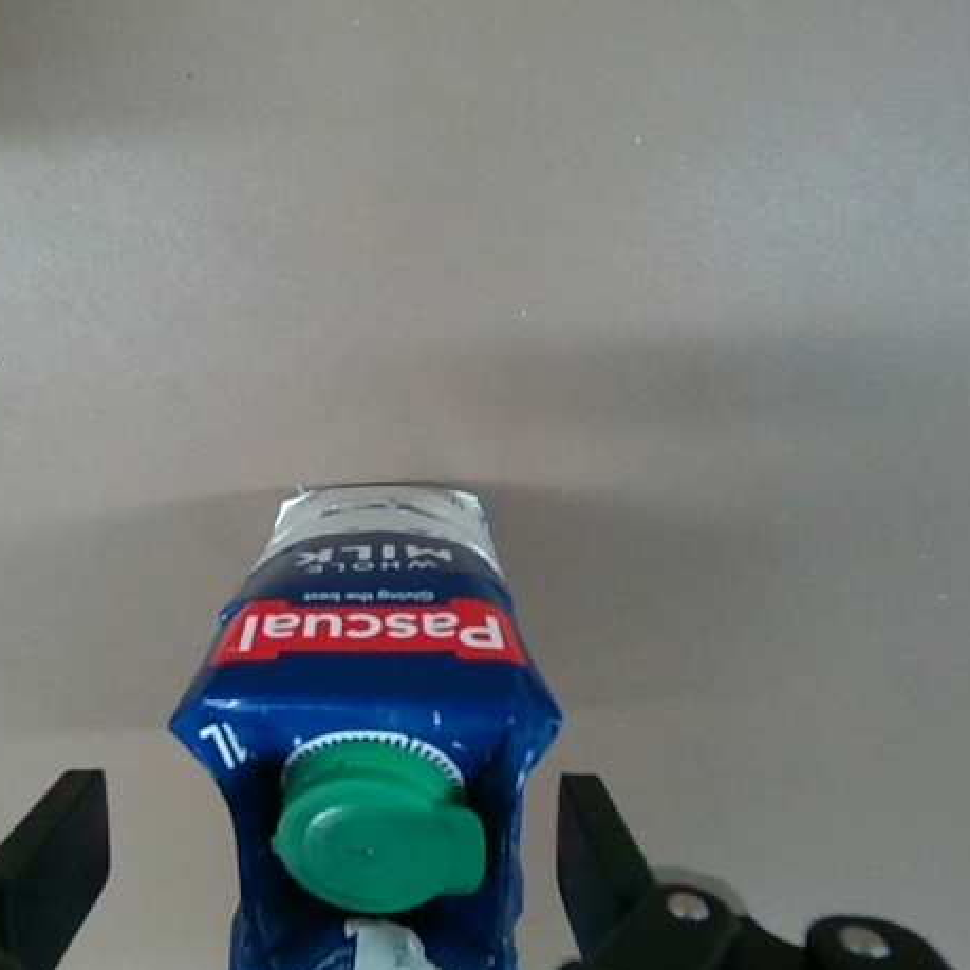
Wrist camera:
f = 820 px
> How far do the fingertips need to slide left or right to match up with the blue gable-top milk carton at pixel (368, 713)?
right 0.8 centimeters
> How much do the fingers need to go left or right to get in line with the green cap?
right 1.0 centimeters
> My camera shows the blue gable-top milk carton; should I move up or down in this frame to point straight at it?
up
